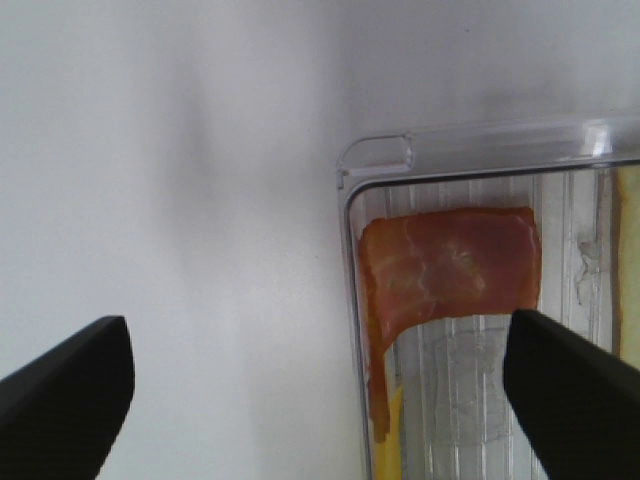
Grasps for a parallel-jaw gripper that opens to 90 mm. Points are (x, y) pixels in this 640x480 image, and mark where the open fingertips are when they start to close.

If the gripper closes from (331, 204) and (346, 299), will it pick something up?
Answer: No

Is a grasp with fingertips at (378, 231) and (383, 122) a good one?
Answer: Yes

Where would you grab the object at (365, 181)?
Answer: [[371, 130], [372, 221]]

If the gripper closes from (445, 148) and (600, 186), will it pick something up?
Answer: No

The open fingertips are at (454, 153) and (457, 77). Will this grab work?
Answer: No

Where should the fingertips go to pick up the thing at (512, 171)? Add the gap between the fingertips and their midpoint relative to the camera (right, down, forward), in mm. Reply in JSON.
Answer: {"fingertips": [[525, 204], [527, 131]], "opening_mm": 26, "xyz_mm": [75, -18, 179]}

